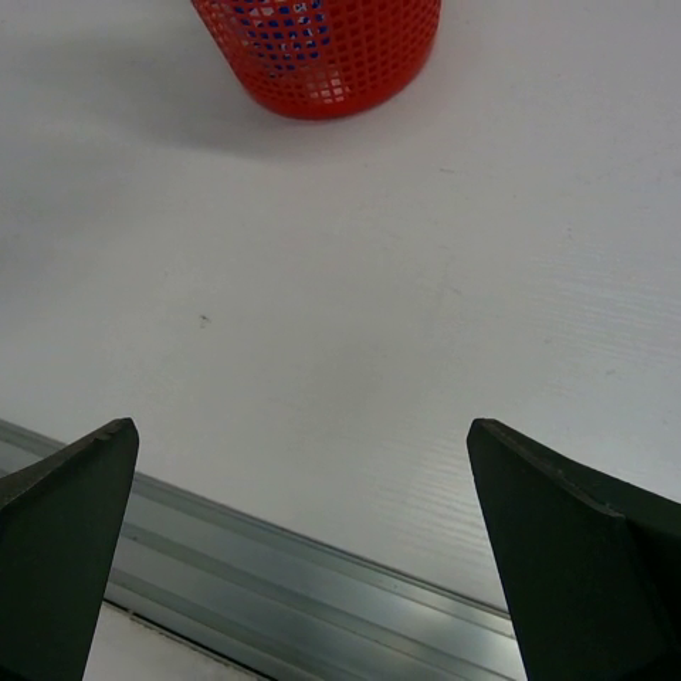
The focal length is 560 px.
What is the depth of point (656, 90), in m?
0.390
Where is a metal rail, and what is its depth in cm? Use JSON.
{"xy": [273, 568], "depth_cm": 33.6}
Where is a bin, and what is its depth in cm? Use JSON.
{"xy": [322, 57], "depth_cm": 38.7}
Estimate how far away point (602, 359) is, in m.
0.329
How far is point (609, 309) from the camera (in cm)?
33.9
